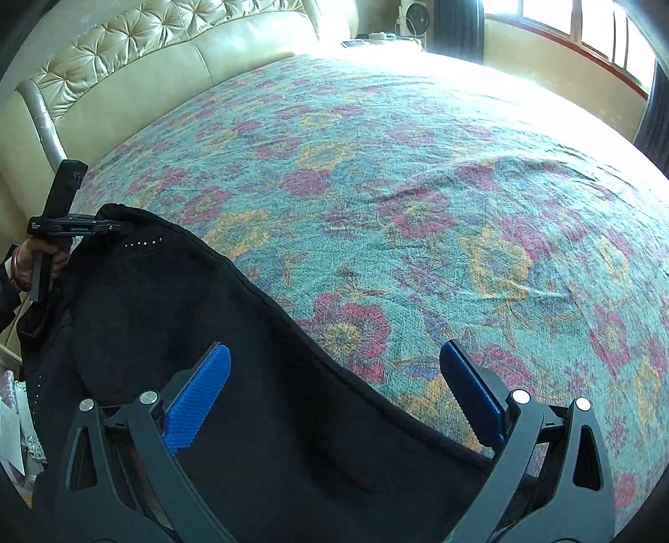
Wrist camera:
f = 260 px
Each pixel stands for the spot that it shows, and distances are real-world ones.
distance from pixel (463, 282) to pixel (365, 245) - 9.5 cm
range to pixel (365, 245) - 23.4 cm
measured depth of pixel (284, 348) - 18.0 cm
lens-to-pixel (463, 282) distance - 20.2 cm
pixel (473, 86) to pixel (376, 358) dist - 74.5 cm
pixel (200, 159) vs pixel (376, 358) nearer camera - pixel (376, 358)
